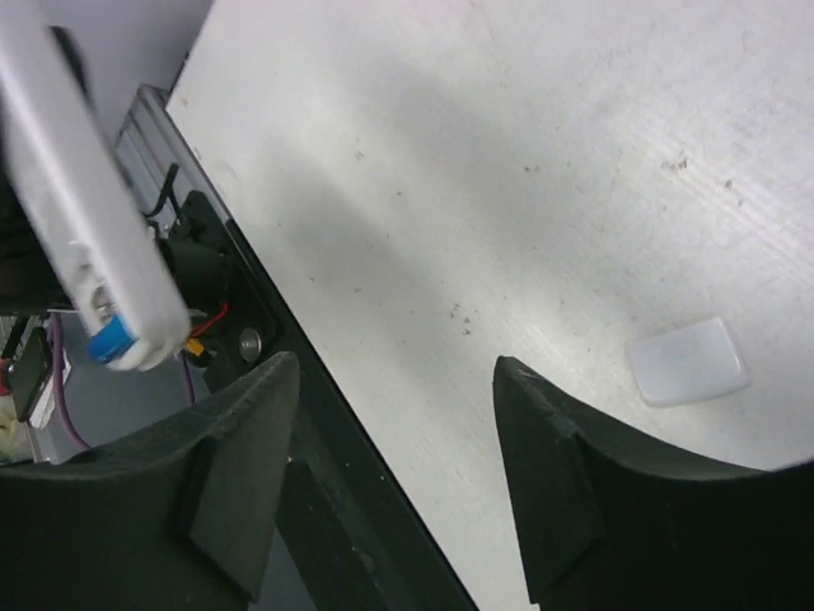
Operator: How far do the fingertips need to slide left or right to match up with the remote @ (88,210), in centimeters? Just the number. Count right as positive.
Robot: -7.8
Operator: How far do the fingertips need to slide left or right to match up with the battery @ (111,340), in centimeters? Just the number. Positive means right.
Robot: -8.5
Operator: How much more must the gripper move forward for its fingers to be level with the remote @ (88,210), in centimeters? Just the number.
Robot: 1.8
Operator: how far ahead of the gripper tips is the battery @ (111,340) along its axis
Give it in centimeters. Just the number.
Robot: 0.6
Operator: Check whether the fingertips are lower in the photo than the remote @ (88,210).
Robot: yes
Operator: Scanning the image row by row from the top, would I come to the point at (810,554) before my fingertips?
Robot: no
